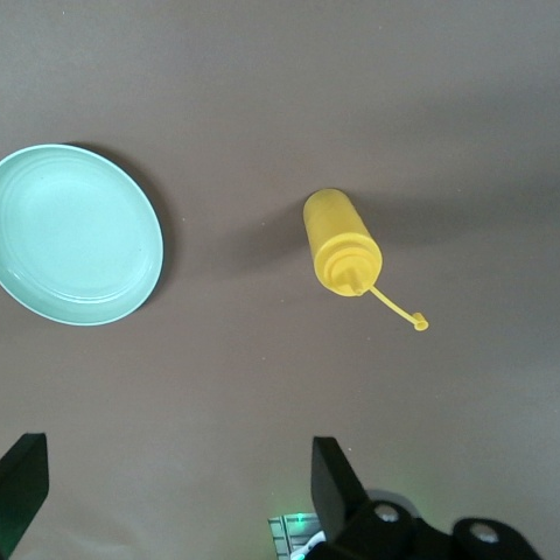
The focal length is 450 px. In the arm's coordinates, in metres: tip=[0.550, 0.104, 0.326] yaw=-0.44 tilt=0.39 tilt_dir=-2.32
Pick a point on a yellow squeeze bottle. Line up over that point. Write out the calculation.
Yellow squeeze bottle: at (347, 257)
Where the gripper would land: (239, 189)
Error right in the image ≈ 0.087 m
Error up in the image ≈ -0.009 m
Image right, in the arm's axes = (cos(yaw), sin(yaw)) = (cos(-0.44), sin(-0.44)) = (0.905, -0.426)
Image up, in the arm's axes = (-sin(yaw), cos(yaw)) = (0.426, 0.905)
Move = error right × image right + error up × image up = 0.087 × (0.905, -0.426) + (-0.009) × (0.426, 0.905) = (0.075, -0.045) m
Goal = tip + move = (0.550, 0.104) + (0.075, -0.045) = (0.625, 0.059) m
Length of the move = √(0.075² + (-0.045)²) = 0.087 m
Lined up before the move (within 0.02 m)? 0.087 ≥ 0.02, so no
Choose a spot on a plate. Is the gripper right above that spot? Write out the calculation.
Plate: at (69, 233)
Where the gripper would land: (239, 189)
Error right in the image ≈ -0.184 m
Error up in the image ≈ -0.053 m
Image right, in the arm's axes = (cos(yaw), sin(yaw)) = (cos(-0.44), sin(-0.44)) = (0.905, -0.426)
Image up, in the arm's axes = (-sin(yaw), cos(yaw)) = (0.426, 0.905)
Move = error right × image right + error up × image up = -0.184 × (0.905, -0.426) + (-0.053) × (0.426, 0.905) = (-0.189, 0.030) m
Goal = tip + move = (0.550, 0.104) + (-0.189, 0.030) = (0.361, 0.134) m
Length of the move = √((-0.189)² + 0.030²) = 0.191 m
Lined up (within 0.02 m)? 0.191 ≥ 0.02, so no
